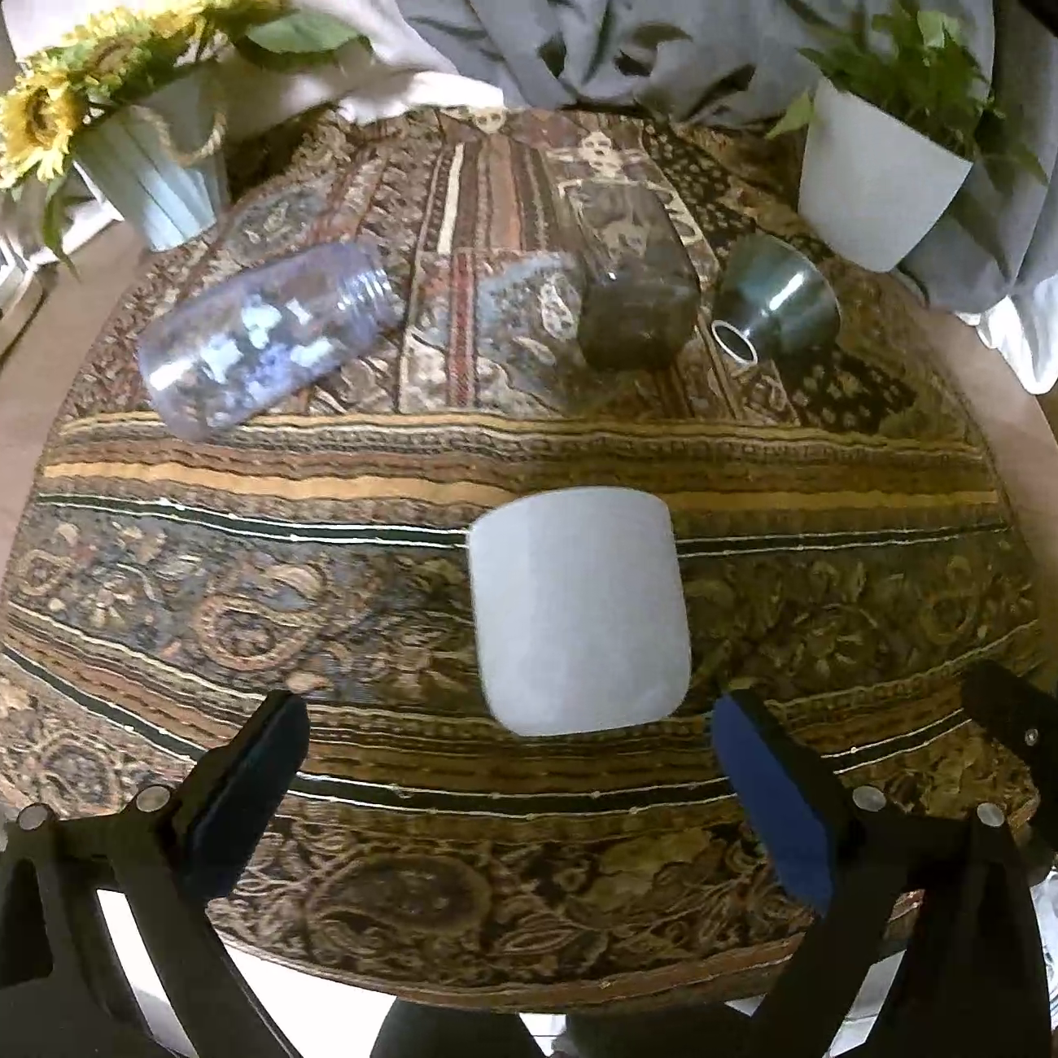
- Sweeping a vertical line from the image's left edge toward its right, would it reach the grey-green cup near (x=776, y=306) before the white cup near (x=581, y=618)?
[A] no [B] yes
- A
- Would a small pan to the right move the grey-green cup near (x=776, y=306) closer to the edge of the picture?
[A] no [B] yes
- A
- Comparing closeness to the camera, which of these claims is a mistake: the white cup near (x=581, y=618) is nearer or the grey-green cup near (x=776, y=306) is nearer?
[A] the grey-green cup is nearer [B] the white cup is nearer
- A
